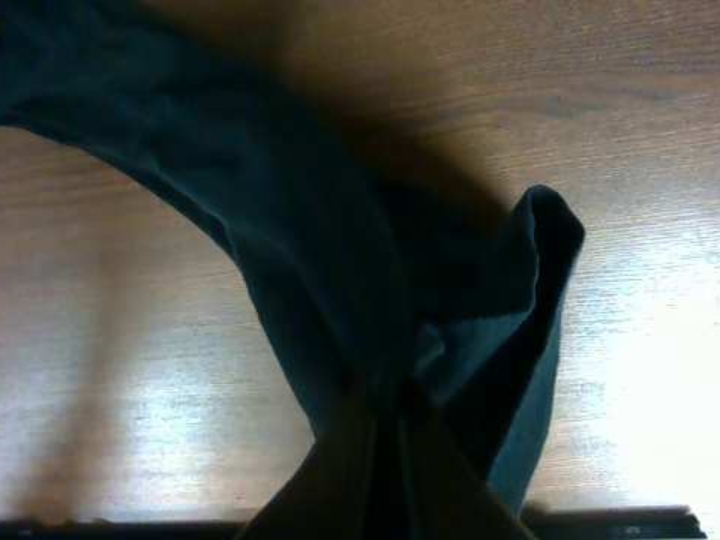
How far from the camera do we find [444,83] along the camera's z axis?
299 millimetres

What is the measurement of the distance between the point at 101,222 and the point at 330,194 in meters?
0.20

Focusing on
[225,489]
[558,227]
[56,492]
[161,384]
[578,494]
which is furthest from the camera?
[56,492]

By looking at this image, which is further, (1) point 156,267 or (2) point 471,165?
(1) point 156,267

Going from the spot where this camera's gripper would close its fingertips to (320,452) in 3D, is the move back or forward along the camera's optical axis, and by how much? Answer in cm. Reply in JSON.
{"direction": "back", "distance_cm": 2.5}

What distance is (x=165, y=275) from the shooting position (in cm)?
38.7

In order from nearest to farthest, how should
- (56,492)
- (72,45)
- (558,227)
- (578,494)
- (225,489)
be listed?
1. (558,227)
2. (72,45)
3. (578,494)
4. (225,489)
5. (56,492)

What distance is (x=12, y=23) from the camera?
0.32 m

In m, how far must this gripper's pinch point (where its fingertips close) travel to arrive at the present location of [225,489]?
0.42

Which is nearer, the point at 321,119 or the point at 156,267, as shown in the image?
the point at 321,119

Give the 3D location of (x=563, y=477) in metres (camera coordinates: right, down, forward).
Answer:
(0.162, 0.165, 0.377)

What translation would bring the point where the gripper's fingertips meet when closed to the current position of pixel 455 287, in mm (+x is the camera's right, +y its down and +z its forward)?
(57, -23, 215)

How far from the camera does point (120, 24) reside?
312 mm

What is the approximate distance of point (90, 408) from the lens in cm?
45.1

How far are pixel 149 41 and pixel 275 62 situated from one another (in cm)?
7.9

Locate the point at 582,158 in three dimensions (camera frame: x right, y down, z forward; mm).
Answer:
(140, -70, 297)

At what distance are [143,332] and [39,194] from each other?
0.13m

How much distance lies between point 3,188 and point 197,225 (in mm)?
164

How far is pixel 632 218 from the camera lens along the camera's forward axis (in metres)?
0.30

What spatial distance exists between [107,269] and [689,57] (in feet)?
1.40

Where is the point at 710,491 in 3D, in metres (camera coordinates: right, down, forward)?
(0.269, 0.170, 0.356)

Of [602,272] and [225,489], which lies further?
[225,489]

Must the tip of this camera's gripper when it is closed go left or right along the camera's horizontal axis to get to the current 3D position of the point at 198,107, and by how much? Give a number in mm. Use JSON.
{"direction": "left", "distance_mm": 107}

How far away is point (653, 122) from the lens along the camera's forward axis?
282 millimetres

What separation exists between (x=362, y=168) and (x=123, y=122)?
0.535 feet

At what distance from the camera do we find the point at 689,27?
0.862ft

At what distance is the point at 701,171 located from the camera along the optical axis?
0.28m
